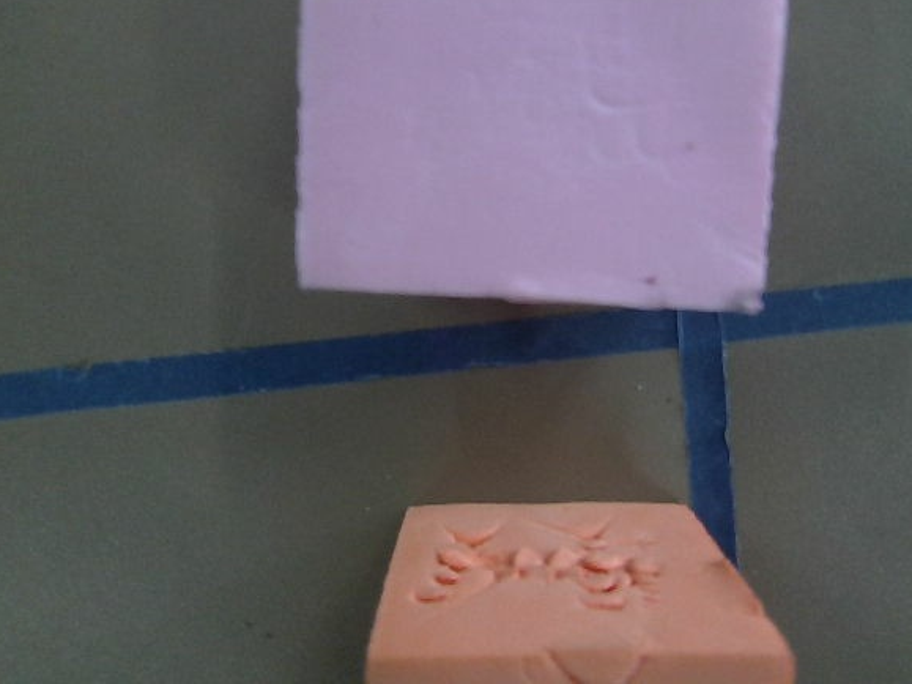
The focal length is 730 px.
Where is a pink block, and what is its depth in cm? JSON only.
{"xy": [537, 109], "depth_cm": 9.5}
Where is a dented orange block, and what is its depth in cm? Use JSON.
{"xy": [575, 605], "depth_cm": 11.7}
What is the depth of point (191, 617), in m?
0.162
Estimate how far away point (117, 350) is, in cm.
15.5
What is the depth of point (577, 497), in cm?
16.1
